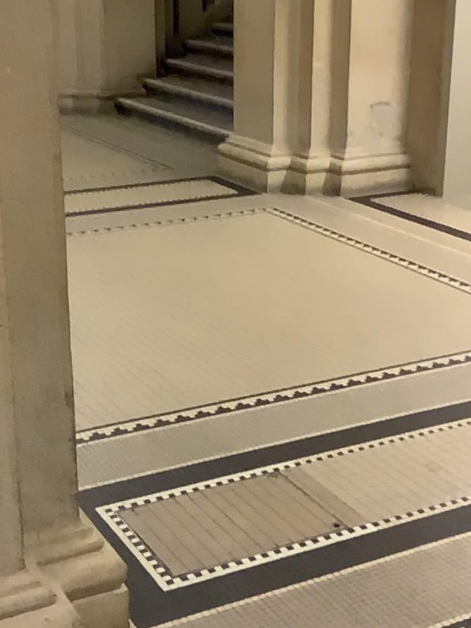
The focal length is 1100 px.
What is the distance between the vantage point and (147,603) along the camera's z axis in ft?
8.94

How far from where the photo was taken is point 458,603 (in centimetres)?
275

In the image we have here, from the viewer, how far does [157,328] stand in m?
4.64

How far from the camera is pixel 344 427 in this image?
3.76m

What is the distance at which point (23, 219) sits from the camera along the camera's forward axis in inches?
89.4

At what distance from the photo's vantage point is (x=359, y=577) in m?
2.87

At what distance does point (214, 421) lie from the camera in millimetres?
3765

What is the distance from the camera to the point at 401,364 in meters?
4.30

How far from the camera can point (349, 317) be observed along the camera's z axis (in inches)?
188
